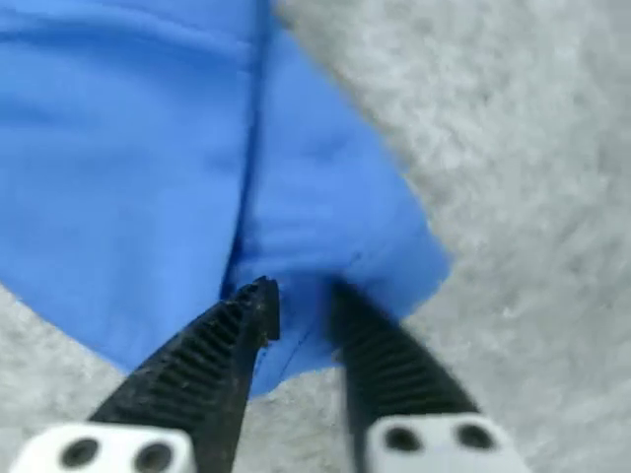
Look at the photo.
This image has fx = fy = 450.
**Estimate the camera's range to the surface at (499, 364). Answer in a sentence.**
The z-distance from the camera to the surface at (499, 364) is 16.0cm.

**Who's farther from the camera here, the surface at (55, 161) or the surface at (277, 408)? Answer in a sentence.**
Comparing the surface at (55, 161) with the surface at (277, 408), the object at greater depth is the surface at (277, 408).

**For the surface at (245, 77) and the surface at (399, 289), whose distance to the camera is larger? Answer in a sentence.**
Between the surface at (245, 77) and the surface at (399, 289), the greater distance from the camera belongs to the surface at (399, 289).

**how far away is the surface at (18, 255) from the camera in this shot
Answer in a sentence.**
In this image, the depth of the surface at (18, 255) is roughly 13.5cm.

**Now find how far the surface at (513, 250) is from the surface at (245, 77). Answer in a sentence.**
The segment joining the surface at (245, 77) and the surface at (513, 250) has a length of 9.6cm.

